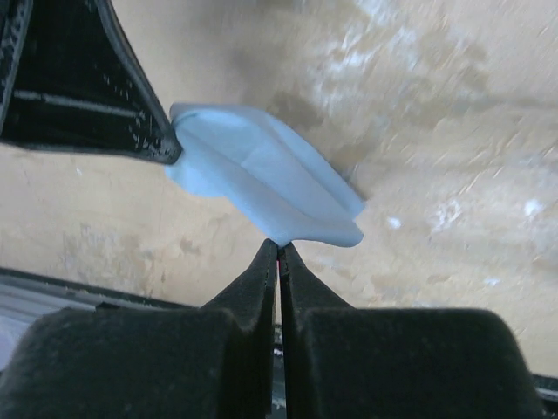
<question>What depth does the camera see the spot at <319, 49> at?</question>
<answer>20.0cm</answer>
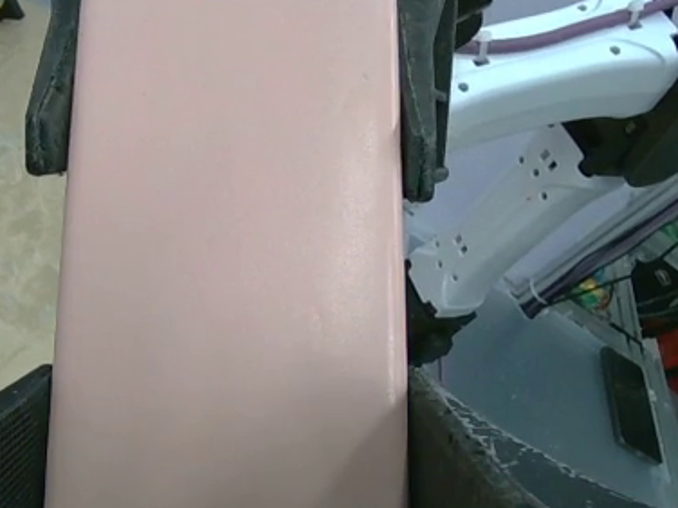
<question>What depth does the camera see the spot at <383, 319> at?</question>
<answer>12.4cm</answer>
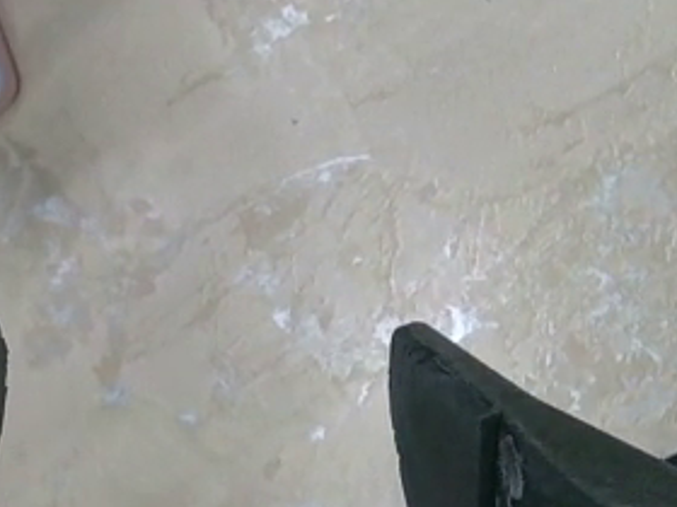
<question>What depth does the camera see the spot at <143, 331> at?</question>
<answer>46.3cm</answer>
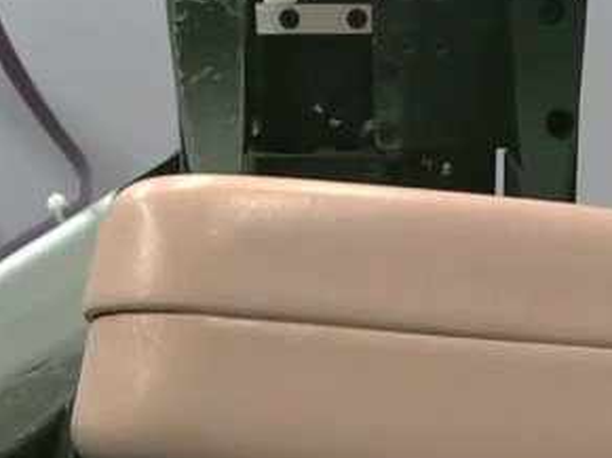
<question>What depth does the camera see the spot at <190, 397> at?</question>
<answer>8.1cm</answer>
